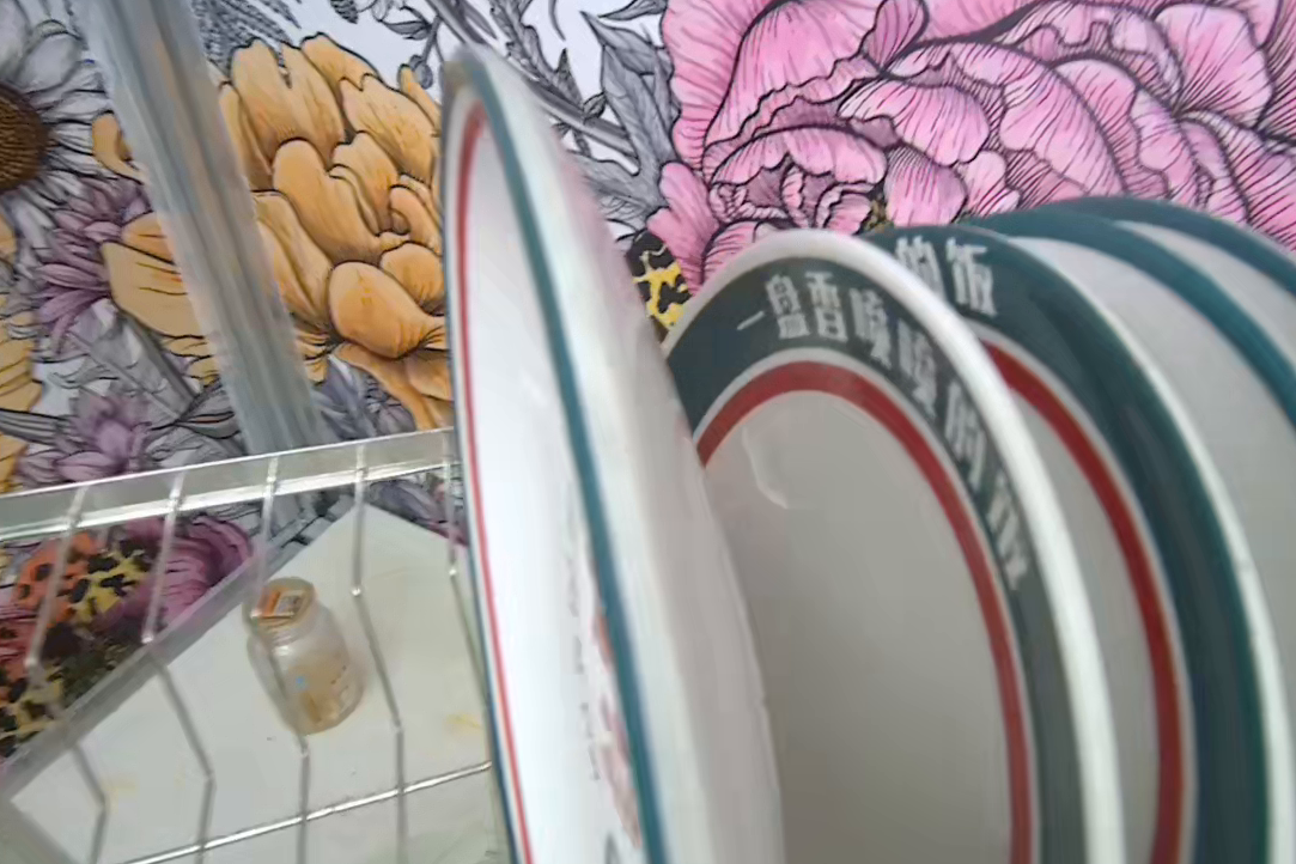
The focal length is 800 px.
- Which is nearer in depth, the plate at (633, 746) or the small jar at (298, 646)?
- Of the plate at (633, 746) and the small jar at (298, 646), the shallower in depth is the plate.
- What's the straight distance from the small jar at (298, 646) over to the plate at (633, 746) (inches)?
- The estimated distance from the plate at (633, 746) to the small jar at (298, 646) is 19.3 in.
